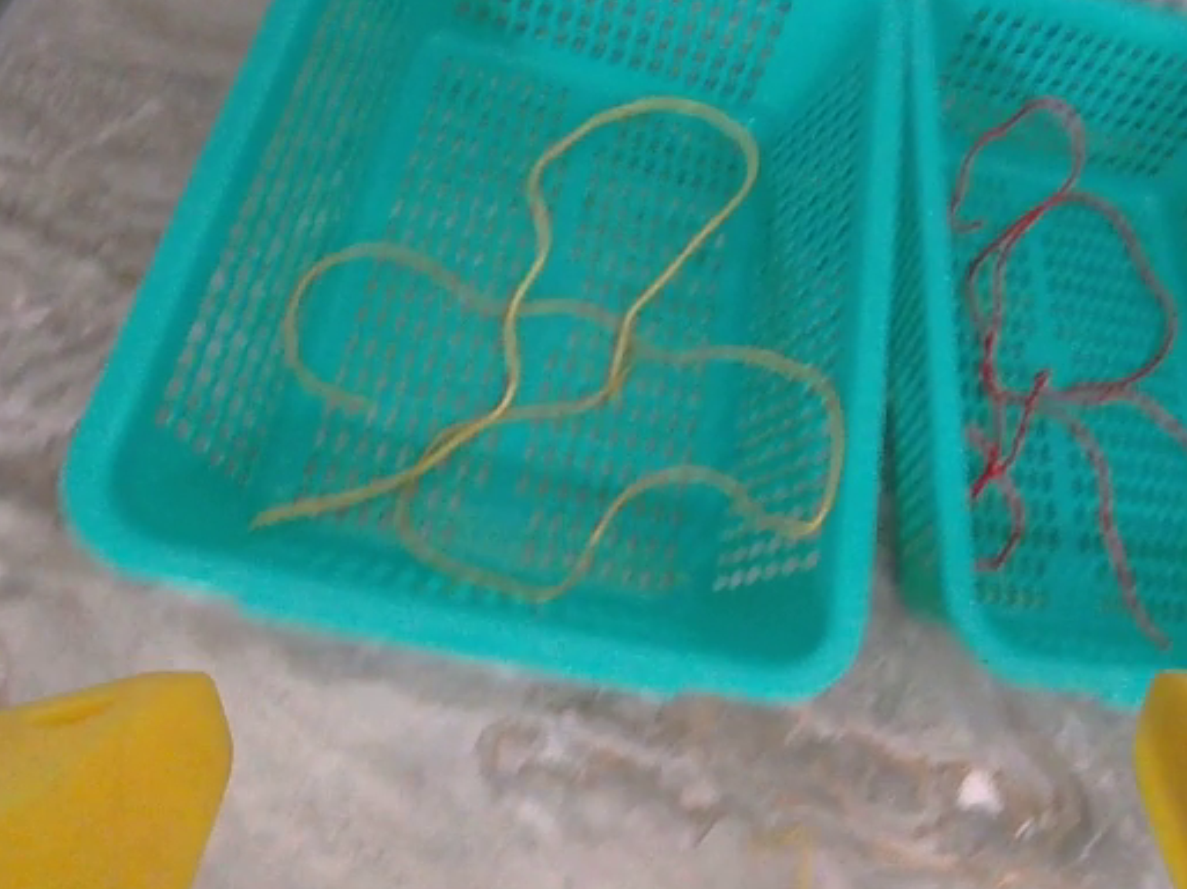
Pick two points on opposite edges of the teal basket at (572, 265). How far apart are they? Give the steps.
Physical size ≈ 26.2 cm
Opposite edges: (188, 188), (885, 328)
Apparent size = √((885 - 188)² + (328 - 188)²) = 711 px
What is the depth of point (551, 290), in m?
0.448
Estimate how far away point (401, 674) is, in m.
0.371
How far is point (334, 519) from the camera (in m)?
0.381
